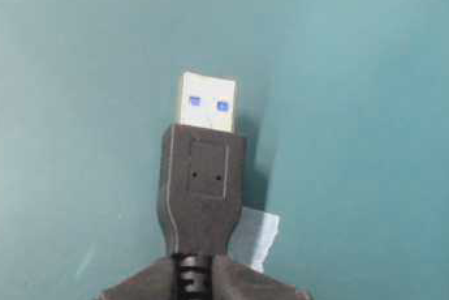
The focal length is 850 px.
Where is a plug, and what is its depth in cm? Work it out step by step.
Location: (201, 176)
Edges: (161, 162), (242, 168)
Apparent size = √((242 - 161)² + (168 - 162)²) = 81 px
Real size ≈ 1.5 cm
Distance = focal length × real size / apparent size = 850 × 1.5 / 81 = 15.7 cm
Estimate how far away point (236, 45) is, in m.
0.17
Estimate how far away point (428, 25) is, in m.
0.17
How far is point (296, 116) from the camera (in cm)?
16.9
